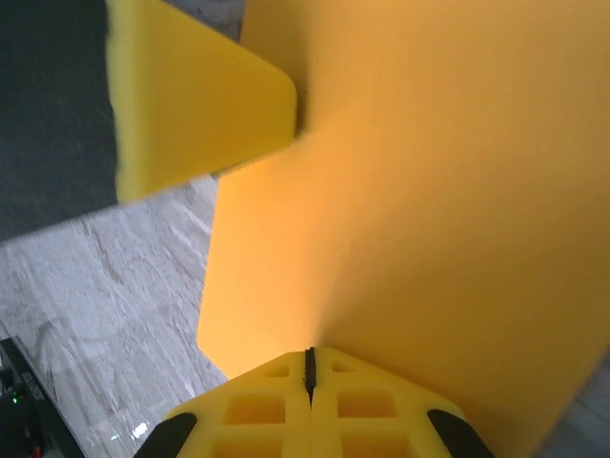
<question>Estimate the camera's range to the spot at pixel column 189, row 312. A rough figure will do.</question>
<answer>Roughly 13 cm</answer>
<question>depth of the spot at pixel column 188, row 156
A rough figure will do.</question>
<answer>Roughly 6 cm</answer>
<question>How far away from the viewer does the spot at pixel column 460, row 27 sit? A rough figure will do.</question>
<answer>Roughly 6 cm</answer>
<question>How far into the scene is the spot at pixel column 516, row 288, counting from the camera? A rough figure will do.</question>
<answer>Roughly 6 cm</answer>
